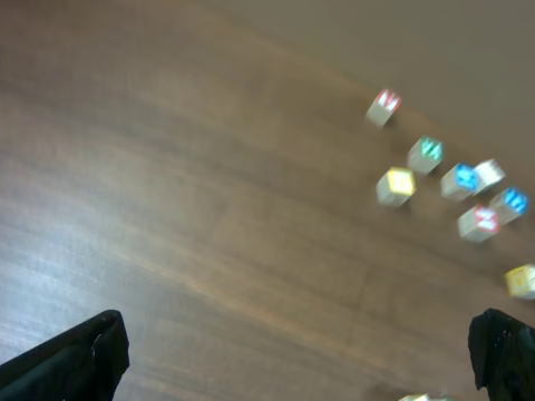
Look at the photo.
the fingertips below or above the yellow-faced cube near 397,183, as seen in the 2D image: Below.
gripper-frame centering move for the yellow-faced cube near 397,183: Right 10.8 cm, down 9.6 cm.
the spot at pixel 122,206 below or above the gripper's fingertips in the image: Above.
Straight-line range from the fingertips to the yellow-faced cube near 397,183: 35.2 cm.
